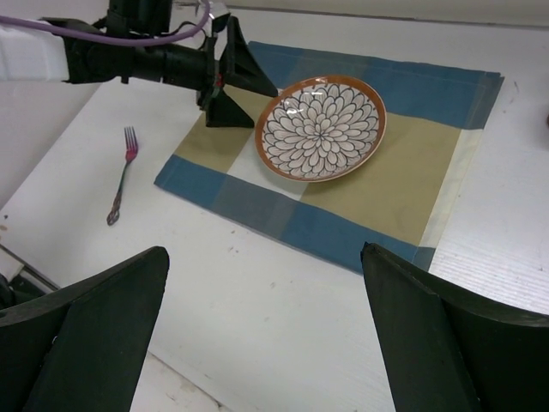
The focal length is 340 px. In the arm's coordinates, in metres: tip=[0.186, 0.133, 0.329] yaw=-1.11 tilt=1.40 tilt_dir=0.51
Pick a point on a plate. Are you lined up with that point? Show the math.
Plate: pixel (322, 128)
Going straight down, the gripper lands at: (345, 346)
Error right in the image ≈ 0.004 m
Error up in the image ≈ 0.329 m
Image right, in the arm's axes = (cos(yaw), sin(yaw)) = (cos(-1.11), sin(-1.11)) = (0.445, -0.896)
Image up, in the arm's axes = (-sin(yaw), cos(yaw)) = (0.896, 0.445)
Move = error right × image right + error up × image up = 0.004 × (0.445, -0.896) + 0.329 × (0.896, 0.445) = (0.297, 0.143) m
Goal = tip + move = (0.186, 0.133) + (0.297, 0.143) = (0.483, 0.276) m
Distance to move = √(0.297² + 0.143²) = 0.330 m
Lined up (within 0.02 m)? 0.330 ≥ 0.02, so no
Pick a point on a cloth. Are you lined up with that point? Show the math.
Cloth: pixel (393, 203)
Going straight down, the gripper lands at: (345, 346)
Error right in the image ≈ 0.087 m
Error up in the image ≈ 0.178 m
Image right, in the arm's axes = (cos(yaw), sin(yaw)) = (cos(-1.11), sin(-1.11)) = (0.445, -0.896)
Image up, in the arm's axes = (-sin(yaw), cos(yaw)) = (0.896, 0.445)
Move = error right × image right + error up × image up = 0.087 × (0.445, -0.896) + 0.178 × (0.896, 0.445) = (0.198, 0.001) m
Goal = tip + move = (0.186, 0.133) + (0.198, 0.001) = (0.384, 0.134) m
Distance to move = √(0.198² + 0.001²) = 0.198 m
Lined up (within 0.02 m)? 0.198 ≥ 0.02, so no
